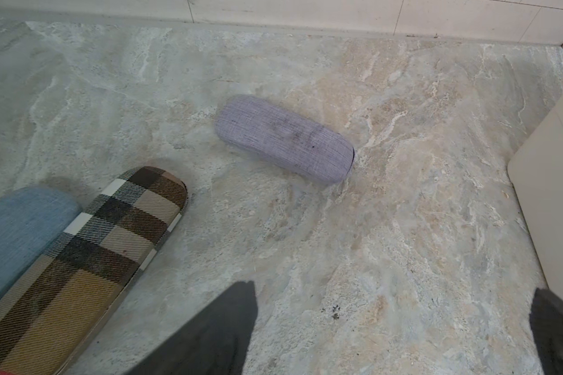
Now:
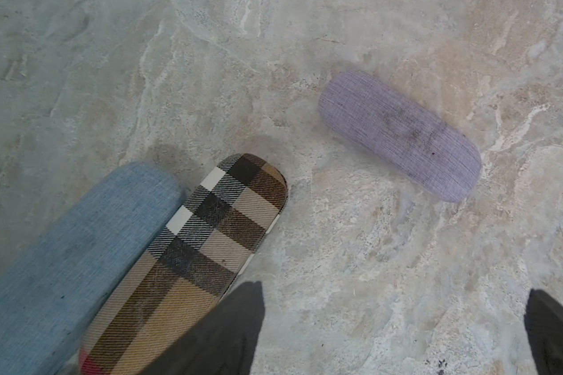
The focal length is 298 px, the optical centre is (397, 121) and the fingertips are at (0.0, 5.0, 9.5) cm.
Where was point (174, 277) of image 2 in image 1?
[72, 270]
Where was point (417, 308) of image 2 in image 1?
[312, 270]
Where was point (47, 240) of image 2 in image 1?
out of view
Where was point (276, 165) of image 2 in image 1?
[176, 176]
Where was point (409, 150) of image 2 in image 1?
[294, 147]
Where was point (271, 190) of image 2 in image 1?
[171, 191]
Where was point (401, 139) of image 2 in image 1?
[287, 140]
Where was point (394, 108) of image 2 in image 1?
[280, 118]
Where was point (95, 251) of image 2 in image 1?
out of view
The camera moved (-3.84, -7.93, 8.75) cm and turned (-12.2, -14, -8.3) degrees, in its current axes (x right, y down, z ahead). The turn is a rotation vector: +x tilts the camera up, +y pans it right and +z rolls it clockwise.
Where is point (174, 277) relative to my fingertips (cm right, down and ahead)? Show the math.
Match in image 1: (72, 270)
Lens distortion: small
With the camera's turn undone = (72, 270) rotated by (12.2, 14, 8.3) degrees = (203, 146)
Shift in y = 146 - 277 = -131 px
Pixels from centre = 146 - 121 = 25 px
Depth = (focal length * move down - pixels from centre * move ahead) / shift = (298 * (-7.93) - 25 * 8.75) / (-131) = (-2363.14 - 218.75) / (-131) = -2581.89 / (-131) = 19.7 cm
Right of the camera ≈ -14.7 cm
Down from the camera ≈ 9.6 cm
From the fingertips = (right, down, depth) - fingertips = (-14.7, 9.6, 19.7) - (0.0, 5.0, 9.5) = (-14.7, 4.6, 10.2) cm
Between the fingers? no
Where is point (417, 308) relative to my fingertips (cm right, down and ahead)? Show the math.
Match in image 1: (312, 270)
Lens distortion: small
With the camera's turn undone = (312, 270) rotated by (12.2, 14, 8.3) degrees = (376, 186)
Shift in y = 186 - 308 = -122 px
Pixels from centre = 186 - 121 = 65 px
Depth = (focal length * move down - pixels from centre * move ahead) / shift = (298 * (-7.93) - 65 * 8.75) / (-122) = (-2363.14 - 568.75) / (-122) = -2931.89 / (-122) = 24.0 cm
Right of the camera ≈ 1.7 cm
Down from the camera ≈ 14.1 cm
From the fingertips = (right, down, depth) - fingertips = (1.7, 14.1, 24.0) - (0.0, 5.0, 9.5) = (1.7, 9.1, 14.5) cm
Between the fingers? no
